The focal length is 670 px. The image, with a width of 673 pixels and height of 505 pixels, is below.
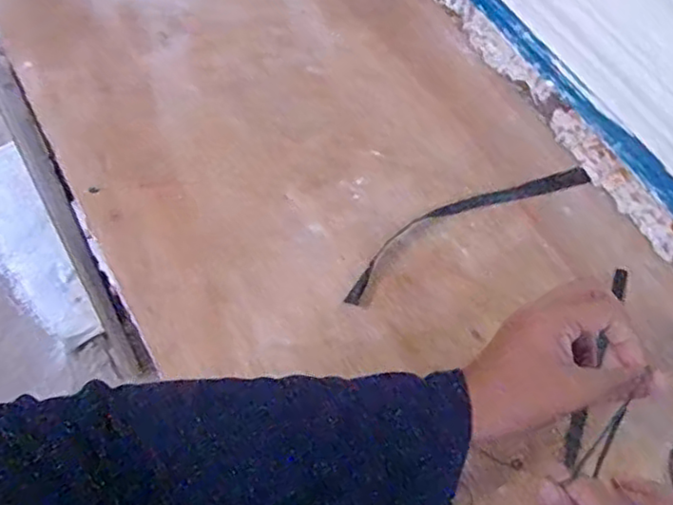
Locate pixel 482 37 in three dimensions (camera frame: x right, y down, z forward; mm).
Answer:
(129, -191, 592)

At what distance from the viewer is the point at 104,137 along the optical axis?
53.6cm

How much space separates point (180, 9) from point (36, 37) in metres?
0.129

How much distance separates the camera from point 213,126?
55.2 centimetres

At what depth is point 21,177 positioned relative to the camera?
142.1cm

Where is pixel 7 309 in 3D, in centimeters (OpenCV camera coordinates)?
(-64.5, 11.3, 130.8)

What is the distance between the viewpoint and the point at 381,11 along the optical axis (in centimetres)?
65.8

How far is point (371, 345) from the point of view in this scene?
0.458 m

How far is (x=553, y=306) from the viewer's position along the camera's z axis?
0.382 metres

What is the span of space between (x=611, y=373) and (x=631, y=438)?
4.34 inches

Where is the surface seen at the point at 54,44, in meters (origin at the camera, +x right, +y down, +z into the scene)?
(-0.247, -0.183, 0.585)

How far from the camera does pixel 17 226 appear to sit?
1380mm

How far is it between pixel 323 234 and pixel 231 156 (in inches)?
4.08

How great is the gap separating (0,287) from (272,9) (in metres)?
0.961

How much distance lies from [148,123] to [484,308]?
30.7 cm

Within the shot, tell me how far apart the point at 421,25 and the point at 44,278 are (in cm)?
100.0

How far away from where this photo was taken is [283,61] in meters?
0.610

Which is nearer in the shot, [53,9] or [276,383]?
[276,383]

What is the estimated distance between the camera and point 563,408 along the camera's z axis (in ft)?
1.200

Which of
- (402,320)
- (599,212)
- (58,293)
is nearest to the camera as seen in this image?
(402,320)

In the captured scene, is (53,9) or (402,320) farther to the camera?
(53,9)

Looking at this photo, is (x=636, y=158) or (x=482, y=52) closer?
(x=636, y=158)

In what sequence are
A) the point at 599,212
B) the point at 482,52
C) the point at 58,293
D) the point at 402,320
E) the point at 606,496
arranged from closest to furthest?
the point at 606,496, the point at 402,320, the point at 599,212, the point at 482,52, the point at 58,293
